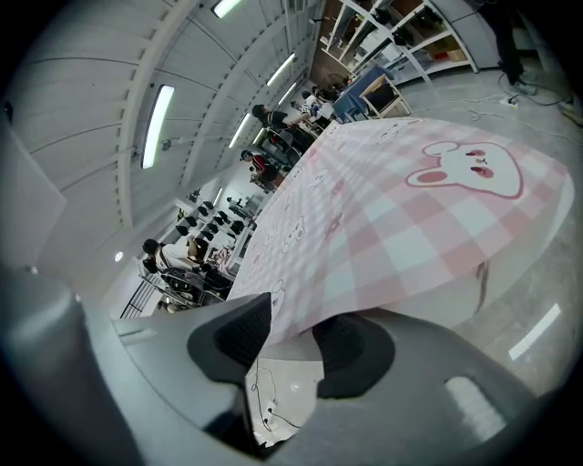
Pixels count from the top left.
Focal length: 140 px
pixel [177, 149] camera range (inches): 83.2
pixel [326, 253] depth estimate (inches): 6.2
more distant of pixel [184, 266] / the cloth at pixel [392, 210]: pixel [184, 266]
